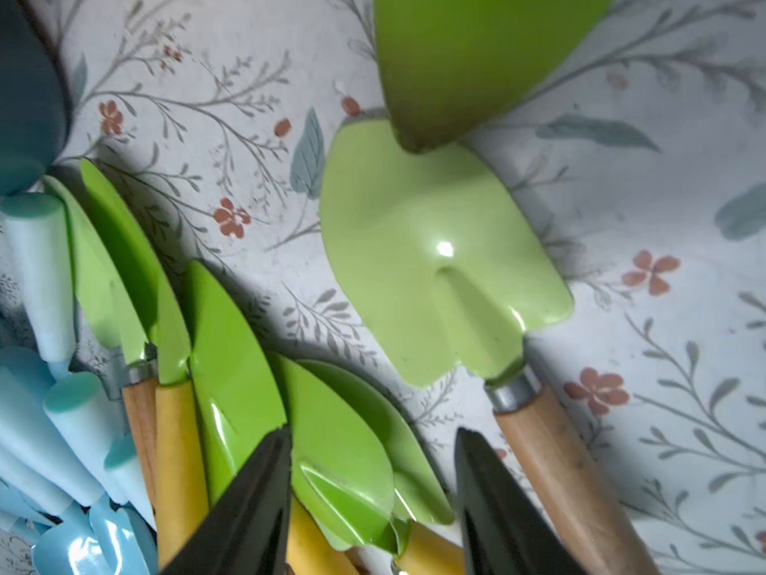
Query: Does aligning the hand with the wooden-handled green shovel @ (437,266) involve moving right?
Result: Yes
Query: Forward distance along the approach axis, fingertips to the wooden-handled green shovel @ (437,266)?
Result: About 63 mm
